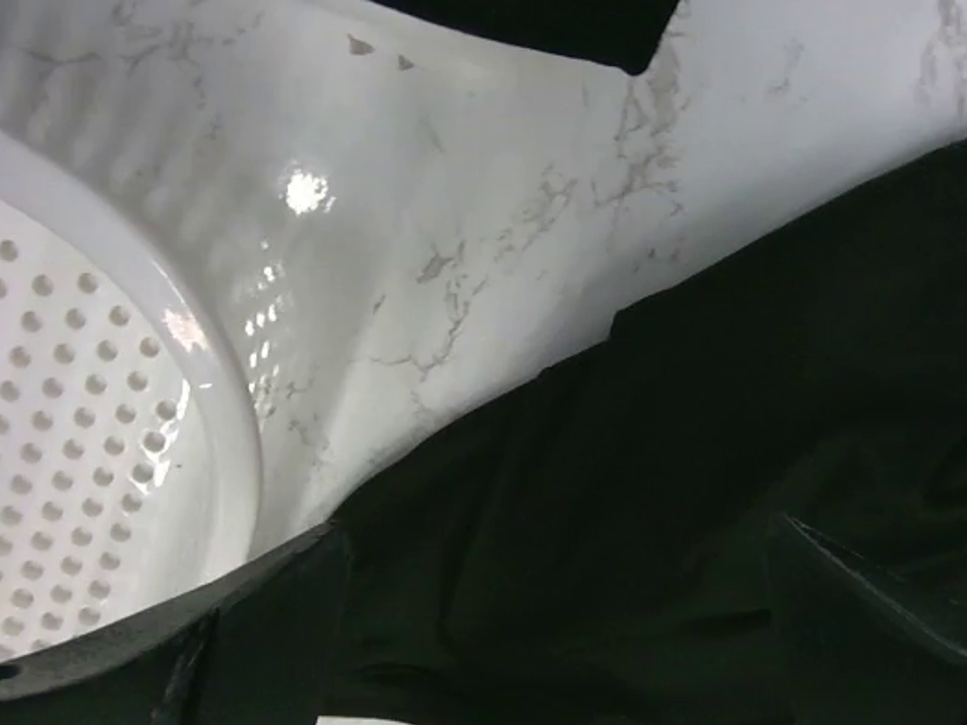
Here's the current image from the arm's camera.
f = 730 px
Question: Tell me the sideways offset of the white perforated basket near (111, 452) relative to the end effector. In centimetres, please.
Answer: It's 15 centimetres to the left.

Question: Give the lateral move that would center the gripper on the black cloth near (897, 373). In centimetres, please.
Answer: Something like 11 centimetres to the right.

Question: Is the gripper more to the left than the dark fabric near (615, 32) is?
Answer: yes

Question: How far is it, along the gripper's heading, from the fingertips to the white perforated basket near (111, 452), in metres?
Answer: Approx. 0.07 metres.

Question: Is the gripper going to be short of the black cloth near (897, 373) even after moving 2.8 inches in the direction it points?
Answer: yes

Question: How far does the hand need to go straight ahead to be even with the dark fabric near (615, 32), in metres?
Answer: 0.11 metres forward.

